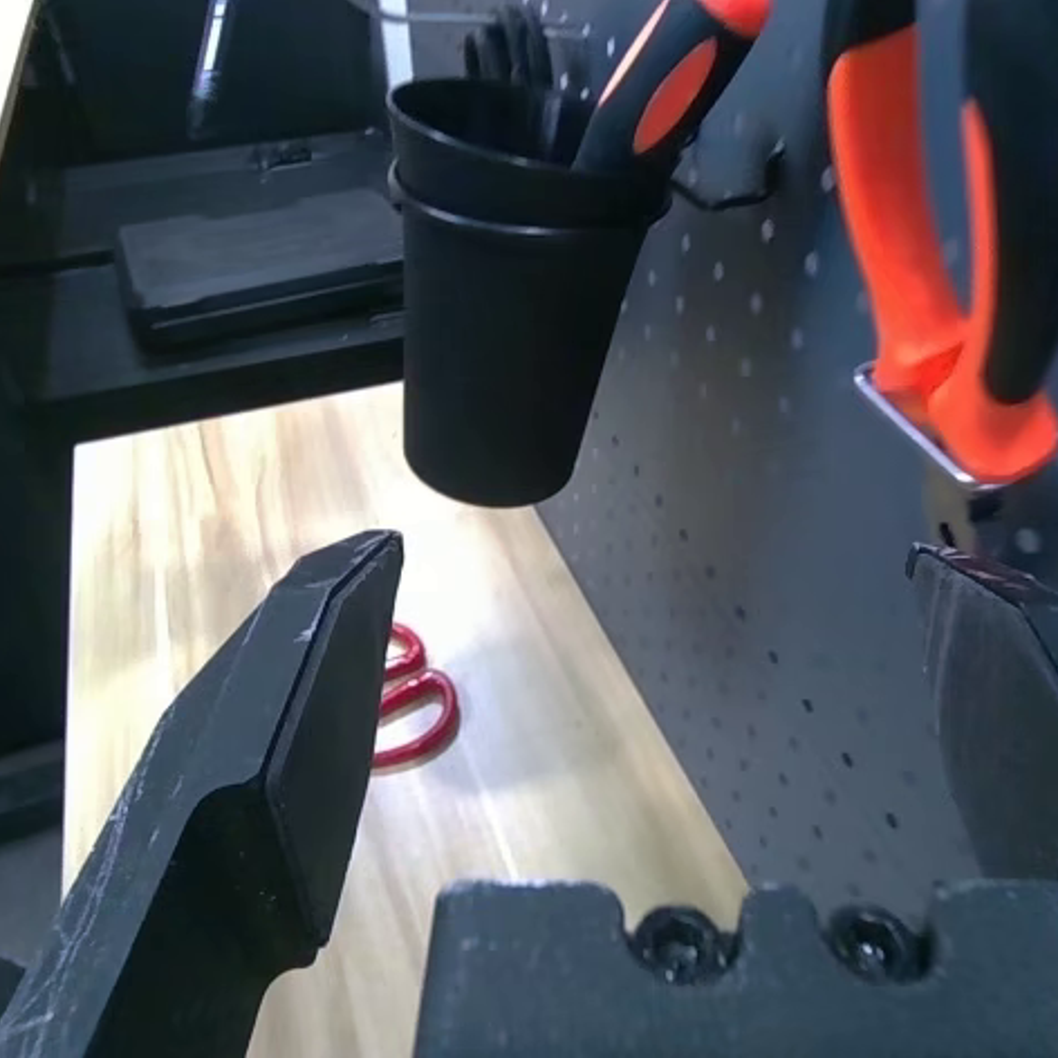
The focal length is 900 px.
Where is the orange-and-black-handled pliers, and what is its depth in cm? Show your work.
Position in the image: (691, 48)
Opposite edges: (631, 48), (713, 102)
Span in pixels = √((713 − 631)² + (102 − 48)²) = 98 px
Physical span ≈ 2.4 cm
Depth = focal length × physical span ÷ span in pixels = 900 × 2.4 ÷ 98 = 22.0 cm
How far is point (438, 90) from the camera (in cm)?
27.2
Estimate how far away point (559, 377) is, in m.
0.27
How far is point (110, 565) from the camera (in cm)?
55.4
